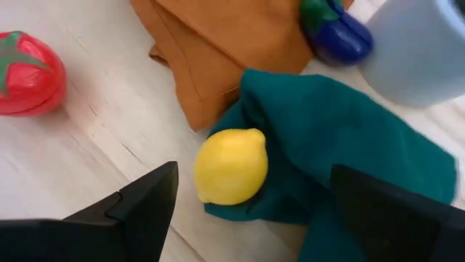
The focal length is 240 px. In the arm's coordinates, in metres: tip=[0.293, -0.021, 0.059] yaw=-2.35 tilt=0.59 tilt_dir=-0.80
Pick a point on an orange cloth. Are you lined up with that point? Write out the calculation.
Orange cloth: pixel (223, 36)
Spot straight below the gripper: (249, 176)
Gap right in the image ≈ -0.016 m
Gap up in the image ≈ 0.091 m
Image right, in the arm's axes = (cos(yaw), sin(yaw)) = (cos(-2.35), sin(-2.35)) = (-0.703, -0.711)
Image up, in the arm's axes = (-sin(yaw), cos(yaw)) = (0.711, -0.703)
Move = gap right · image right + gap up · image up = -0.016 · (-0.703, -0.711) + 0.091 · (0.711, -0.703) = (0.076, -0.053) m
New position = tip + move = (0.293, -0.021) + (0.076, -0.053) = (0.369, -0.074) m
Distance to move = √(0.076² + (-0.053)²) = 0.093 m
Lined up (within 0.02 m)? 0.093 ≥ 0.02, so no
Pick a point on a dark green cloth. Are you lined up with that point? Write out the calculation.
Dark green cloth: pixel (327, 127)
Spot straight below the gripper: (249, 176)
Gap right in the image ≈ 0.043 m
Gap up in the image ≈ 0.026 m
Image right, in the arm's axes = (cos(yaw), sin(yaw)) = (cos(-2.35), sin(-2.35)) = (-0.703, -0.711)
Image up, in the arm's axes = (-sin(yaw), cos(yaw)) = (0.711, -0.703)
Move = gap right · image right + gap up · image up = 0.043 · (-0.703, -0.711) + 0.026 · (0.711, -0.703) = (-0.012, -0.049) m
New position = tip + move = (0.293, -0.021) + (-0.012, -0.049) = (0.281, -0.070) m
Distance to move = √((-0.012)² + (-0.049)²) = 0.050 m
Lined up (within 0.02 m)? 0.050 ≥ 0.02, so no
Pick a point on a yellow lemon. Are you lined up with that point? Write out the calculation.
Yellow lemon: pixel (231, 163)
Spot straight below the gripper: (249, 176)
Gap right in the image ≈ -0.010 m
Gap up in the image ≈ 0.007 m
Image right, in the arm's axes = (cos(yaw), sin(yaw)) = (cos(-2.35), sin(-2.35)) = (-0.703, -0.711)
Image up, in the arm's axes = (-sin(yaw), cos(yaw)) = (0.711, -0.703)
Move = gap right · image right + gap up · image up = -0.010 · (-0.703, -0.711) + 0.007 · (0.711, -0.703) = (0.012, 0.002) m
New position = tip + move = (0.293, -0.021) + (0.012, 0.002) = (0.305, -0.019) m
Distance to move = √(0.012² + 0.002²) = 0.012 m
Lined up (within 0.02 m)? 0.012 < 0.02, so yes
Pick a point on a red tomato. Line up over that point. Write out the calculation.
Red tomato: pixel (33, 86)
Spot straight below the gripper: (249, 176)
Gap right in the image ≈ -0.128 m
Gap up in the image ≈ 0.052 m
Image right, in the arm's axes = (cos(yaw), sin(yaw)) = (cos(-2.35), sin(-2.35)) = (-0.703, -0.711)
Image up, in the arm's axes = (-sin(yaw), cos(yaw)) = (0.711, -0.703)
Move = gap right · image right + gap up · image up = -0.128 · (-0.703, -0.711) + 0.052 · (0.711, -0.703) = (0.127, 0.054) m
New position = tip + move = (0.293, -0.021) + (0.127, 0.054) = (0.420, 0.033) m
Distance to move = √(0.127² + 0.054²) = 0.138 m
Lined up before the move (within 0.02 m)? 0.138 ≥ 0.02, so no
